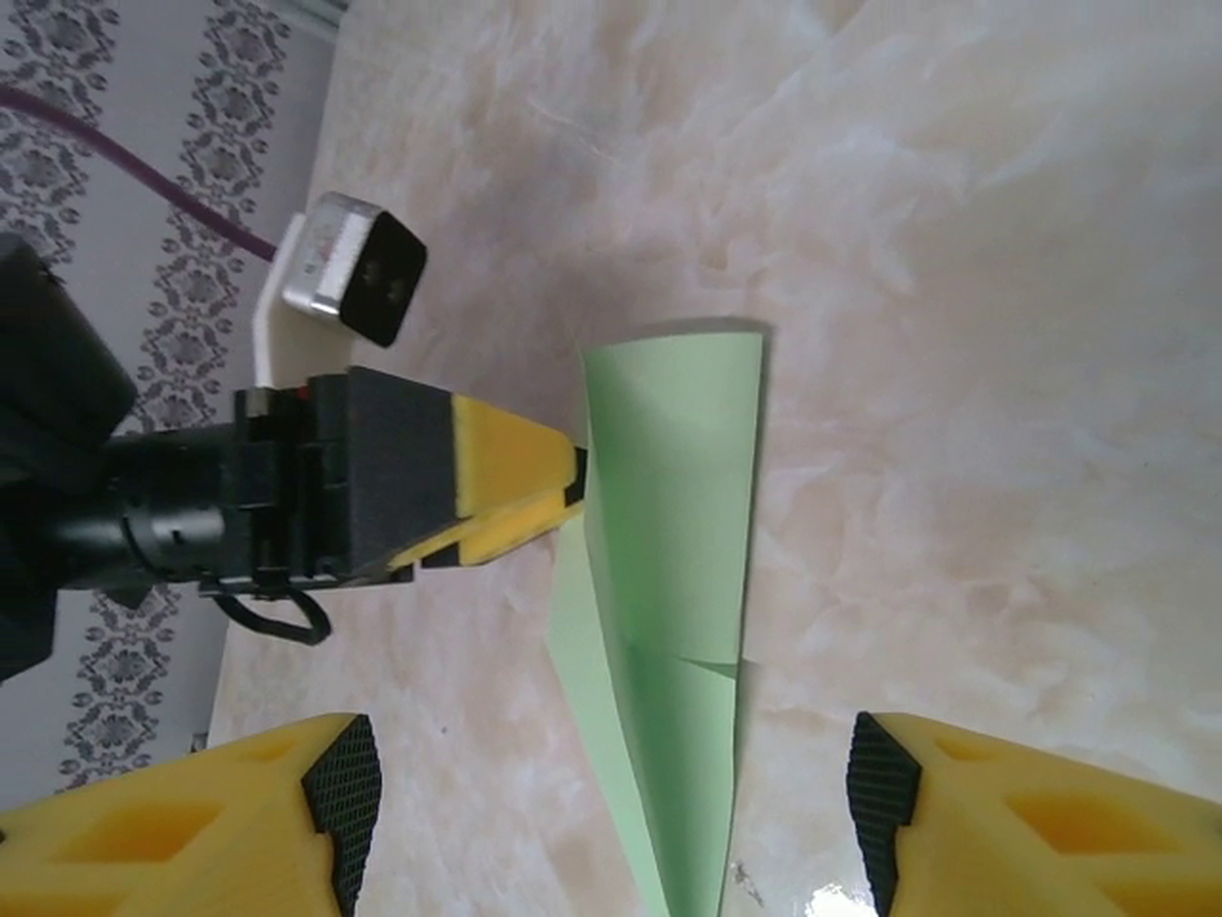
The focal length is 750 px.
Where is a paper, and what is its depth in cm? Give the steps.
Position in the image: (652, 572)
Edges: (630, 866), (666, 338)
Span in the image = √((666 - 630)² + (866 - 338)²) = 529 px
Real span ≈ 17.2 cm
Depth = focal length · real span / span in the image = 750 · 17.2 / 529 = 24.4 cm
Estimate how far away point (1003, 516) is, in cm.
16.3
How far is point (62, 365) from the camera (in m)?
0.224
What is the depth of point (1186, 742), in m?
0.132
